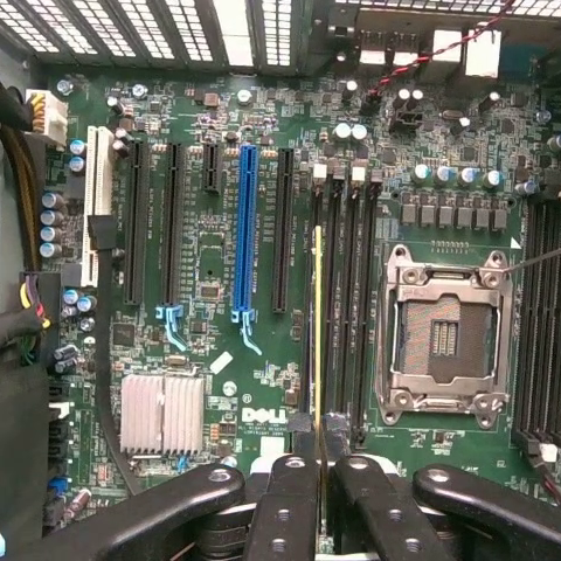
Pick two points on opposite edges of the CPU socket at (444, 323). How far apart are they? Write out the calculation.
Real span ≈ 8.3 cm
Endpoints: (440, 412), (447, 266)
Span in pixels = √((447 − 440)² + (412 − 266)²) = 146 px
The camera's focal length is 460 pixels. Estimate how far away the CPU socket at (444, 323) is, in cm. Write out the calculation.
Depth = focal length × real span ÷ span in pixels = 460 × 8.3 ÷ 146 = 26.2 cm
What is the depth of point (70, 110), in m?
0.256
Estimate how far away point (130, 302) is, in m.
0.251
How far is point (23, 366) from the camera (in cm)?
23.3
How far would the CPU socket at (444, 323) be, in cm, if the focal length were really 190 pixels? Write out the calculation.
Depth = focal length × real span ÷ span in pixels = 190 × 8.3 ÷ 146 = 10.8 cm
